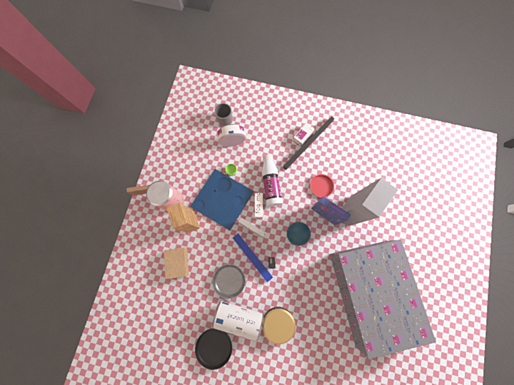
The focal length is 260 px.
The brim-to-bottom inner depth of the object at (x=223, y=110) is 50 millimetres.
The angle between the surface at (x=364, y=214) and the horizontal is 90 deg.
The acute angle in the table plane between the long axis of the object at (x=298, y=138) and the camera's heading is 41 deg.
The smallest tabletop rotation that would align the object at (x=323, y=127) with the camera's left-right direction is 46 deg.
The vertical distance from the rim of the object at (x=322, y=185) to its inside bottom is 9 millimetres.
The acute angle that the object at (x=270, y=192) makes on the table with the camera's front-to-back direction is 6 deg.
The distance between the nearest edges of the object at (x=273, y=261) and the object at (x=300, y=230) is 60 millimetres.
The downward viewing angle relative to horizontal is 77 deg.
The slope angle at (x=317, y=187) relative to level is 0 deg.
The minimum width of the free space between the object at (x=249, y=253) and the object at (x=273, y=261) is 8 millimetres.
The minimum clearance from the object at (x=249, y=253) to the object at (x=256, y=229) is 25 millimetres.
